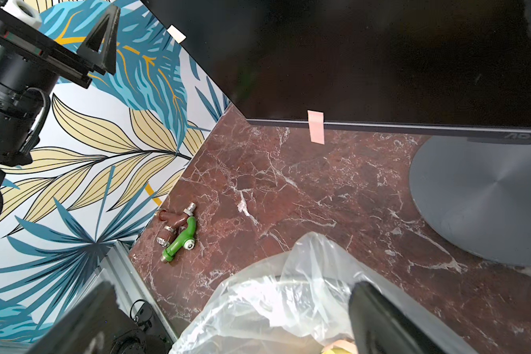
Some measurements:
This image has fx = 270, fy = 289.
Input: Lateral offset direction of the pink sticky note seen at 313,115 relative to the TCP: left or right?
Output: right
Input: How far must the end effector move forward until its tips are level with the pink sticky note seen at 313,115?
Output: 0.260 m
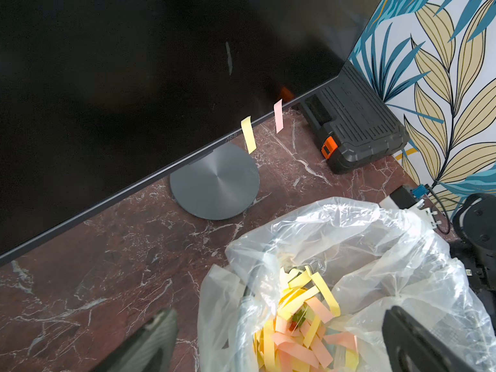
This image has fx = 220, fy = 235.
Input: Lateral offset direction of the yellow sticky note seen at 316,277 relative to the TCP: left or right?
Output: right
Input: How far must the end effector move forward until its tips are level with the pink sticky note seen at 279,104?
Output: 0.358 m
